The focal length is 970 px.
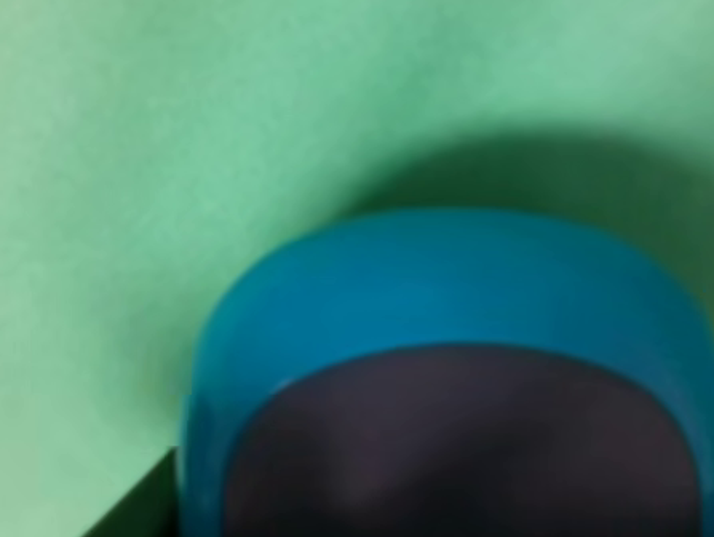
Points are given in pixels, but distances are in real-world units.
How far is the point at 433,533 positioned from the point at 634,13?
0.193 feet

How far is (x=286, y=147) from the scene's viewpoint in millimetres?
112

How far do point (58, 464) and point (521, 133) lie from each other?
0.077 meters

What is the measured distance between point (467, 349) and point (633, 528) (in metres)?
0.021

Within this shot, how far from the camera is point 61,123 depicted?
0.111 m

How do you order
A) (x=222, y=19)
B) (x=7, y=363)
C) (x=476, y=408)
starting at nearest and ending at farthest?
(x=476, y=408)
(x=222, y=19)
(x=7, y=363)

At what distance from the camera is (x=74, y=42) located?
0.107m

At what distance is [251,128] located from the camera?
111 mm

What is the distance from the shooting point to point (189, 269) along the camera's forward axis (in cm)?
12.0

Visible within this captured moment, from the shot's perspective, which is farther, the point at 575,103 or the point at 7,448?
the point at 7,448

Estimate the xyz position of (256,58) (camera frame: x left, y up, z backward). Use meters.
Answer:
(0.011, 0.023, -0.107)

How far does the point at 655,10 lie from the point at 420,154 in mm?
30

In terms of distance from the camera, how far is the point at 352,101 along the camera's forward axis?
10.9cm

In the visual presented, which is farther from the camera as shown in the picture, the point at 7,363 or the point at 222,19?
the point at 7,363

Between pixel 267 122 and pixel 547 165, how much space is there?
0.107ft

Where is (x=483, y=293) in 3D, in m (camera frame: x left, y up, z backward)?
(-0.011, -0.002, -0.084)

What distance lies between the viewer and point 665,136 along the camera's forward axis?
110mm

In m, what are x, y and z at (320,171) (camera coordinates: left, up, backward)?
(0.004, 0.011, -0.113)

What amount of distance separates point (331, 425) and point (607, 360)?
0.081 feet

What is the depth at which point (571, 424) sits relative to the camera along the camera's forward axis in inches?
3.26

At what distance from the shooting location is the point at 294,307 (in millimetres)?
88

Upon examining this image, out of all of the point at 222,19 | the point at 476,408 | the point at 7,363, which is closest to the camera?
the point at 476,408

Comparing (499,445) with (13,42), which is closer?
(499,445)
